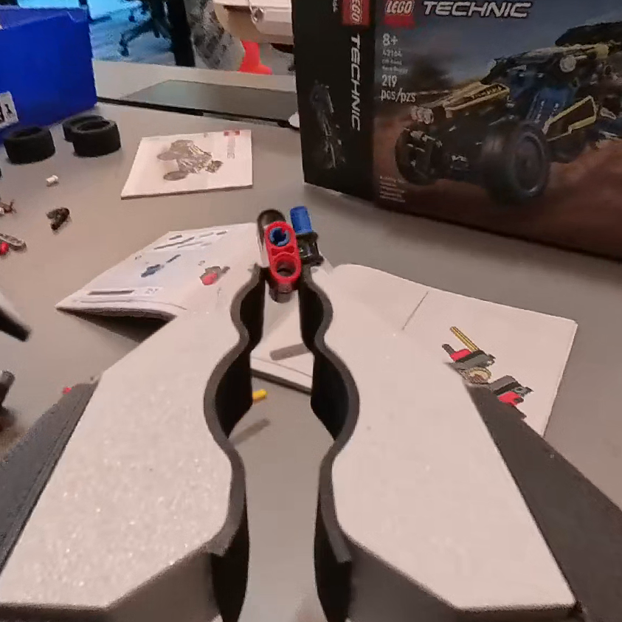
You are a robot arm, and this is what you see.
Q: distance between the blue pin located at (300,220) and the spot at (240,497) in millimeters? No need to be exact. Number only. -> 93
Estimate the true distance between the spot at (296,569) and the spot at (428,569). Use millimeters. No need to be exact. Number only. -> 143
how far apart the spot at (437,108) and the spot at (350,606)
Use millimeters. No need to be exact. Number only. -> 337
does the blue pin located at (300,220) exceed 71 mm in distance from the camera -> yep
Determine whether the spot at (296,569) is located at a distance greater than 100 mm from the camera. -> yep
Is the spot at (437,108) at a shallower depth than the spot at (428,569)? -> nope
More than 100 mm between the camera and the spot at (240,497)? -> nope
